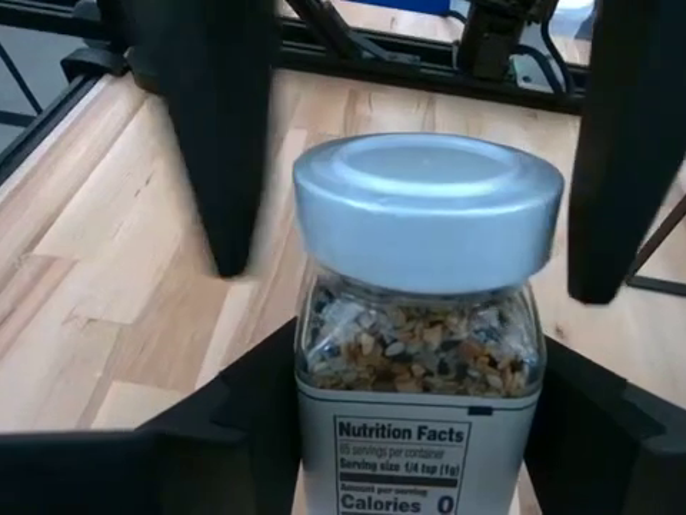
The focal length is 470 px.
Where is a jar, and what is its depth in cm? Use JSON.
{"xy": [428, 206], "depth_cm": 6.4}
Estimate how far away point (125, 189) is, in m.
0.343
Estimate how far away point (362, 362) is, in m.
0.075
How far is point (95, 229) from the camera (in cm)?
31.7
